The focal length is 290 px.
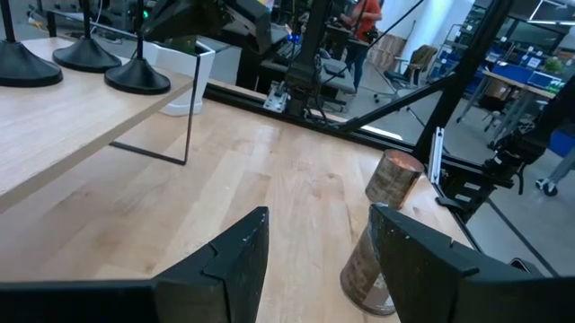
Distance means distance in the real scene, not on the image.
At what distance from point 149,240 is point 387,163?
1.293ft

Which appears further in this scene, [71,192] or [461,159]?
[461,159]

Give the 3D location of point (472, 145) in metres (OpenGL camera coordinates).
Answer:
(2.554, 0.264, -4.041)

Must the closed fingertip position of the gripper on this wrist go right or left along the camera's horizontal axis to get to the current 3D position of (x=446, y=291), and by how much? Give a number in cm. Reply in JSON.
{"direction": "right", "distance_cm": 2.4}

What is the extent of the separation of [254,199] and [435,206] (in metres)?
0.392

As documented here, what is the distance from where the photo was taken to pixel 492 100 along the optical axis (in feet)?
16.168

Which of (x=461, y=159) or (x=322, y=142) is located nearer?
(x=322, y=142)

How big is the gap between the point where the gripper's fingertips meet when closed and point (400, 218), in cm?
3.1

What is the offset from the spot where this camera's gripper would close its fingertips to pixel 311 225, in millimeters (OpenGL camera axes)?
(22, -73, -328)

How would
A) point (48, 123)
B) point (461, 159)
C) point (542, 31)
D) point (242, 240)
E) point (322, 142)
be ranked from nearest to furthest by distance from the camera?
point (242, 240) → point (48, 123) → point (322, 142) → point (461, 159) → point (542, 31)

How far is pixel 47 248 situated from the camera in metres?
0.291

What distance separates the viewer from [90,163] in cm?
41.6

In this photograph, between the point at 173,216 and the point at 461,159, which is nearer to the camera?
the point at 173,216

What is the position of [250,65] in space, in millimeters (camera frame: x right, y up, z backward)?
(-147, 370, -1077)

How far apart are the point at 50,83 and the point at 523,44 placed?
601.9cm

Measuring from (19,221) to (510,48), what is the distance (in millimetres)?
5826

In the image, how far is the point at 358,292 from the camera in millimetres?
331

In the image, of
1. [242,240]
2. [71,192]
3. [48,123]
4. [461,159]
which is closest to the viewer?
[242,240]

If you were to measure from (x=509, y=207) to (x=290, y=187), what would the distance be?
3395mm

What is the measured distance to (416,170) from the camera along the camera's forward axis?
0.503 m

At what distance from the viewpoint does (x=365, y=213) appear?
0.505 m

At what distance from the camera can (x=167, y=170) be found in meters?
0.453

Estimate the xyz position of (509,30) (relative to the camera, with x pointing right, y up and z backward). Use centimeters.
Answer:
(335.0, 203.7, -437.6)

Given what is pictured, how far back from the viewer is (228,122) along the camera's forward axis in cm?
67.5

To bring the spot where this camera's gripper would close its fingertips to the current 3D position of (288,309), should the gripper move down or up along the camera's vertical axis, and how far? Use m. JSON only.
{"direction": "down", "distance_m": 0.135}

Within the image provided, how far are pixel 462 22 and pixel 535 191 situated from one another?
9.185 feet

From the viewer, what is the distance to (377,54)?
5175 mm
